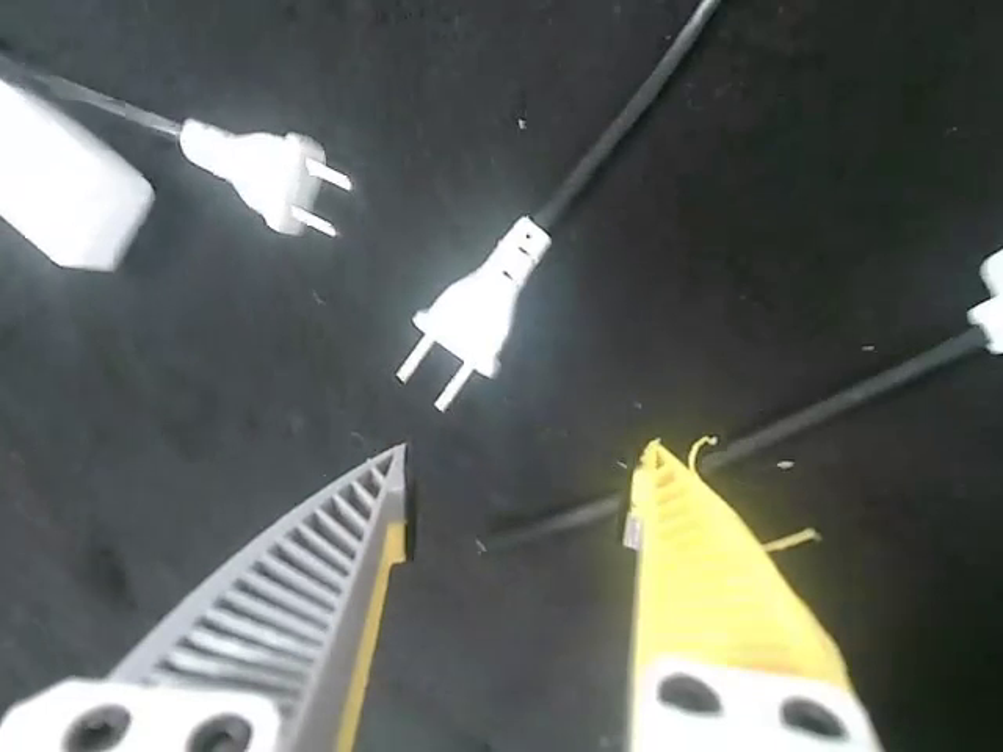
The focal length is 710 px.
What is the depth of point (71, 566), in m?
0.230
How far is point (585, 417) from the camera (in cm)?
19.0
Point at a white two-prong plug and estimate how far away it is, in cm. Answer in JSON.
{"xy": [467, 320], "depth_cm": 19.0}
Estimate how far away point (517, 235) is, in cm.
19.0
